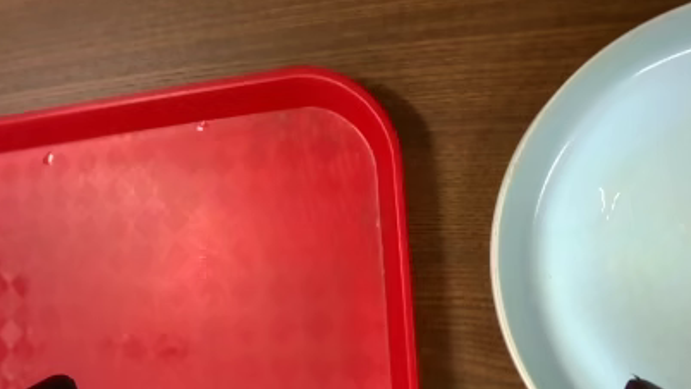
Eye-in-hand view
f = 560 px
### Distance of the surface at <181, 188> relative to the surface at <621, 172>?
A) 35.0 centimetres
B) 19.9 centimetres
B) 19.9 centimetres

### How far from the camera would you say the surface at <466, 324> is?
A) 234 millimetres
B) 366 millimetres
A) 234 millimetres

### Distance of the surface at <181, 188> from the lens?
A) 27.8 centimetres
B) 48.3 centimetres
A) 27.8 centimetres

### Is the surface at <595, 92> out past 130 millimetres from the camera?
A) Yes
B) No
A) Yes

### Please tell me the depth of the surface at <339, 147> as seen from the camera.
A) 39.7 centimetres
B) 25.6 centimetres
B) 25.6 centimetres

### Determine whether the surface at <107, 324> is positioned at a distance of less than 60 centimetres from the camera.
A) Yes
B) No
A) Yes

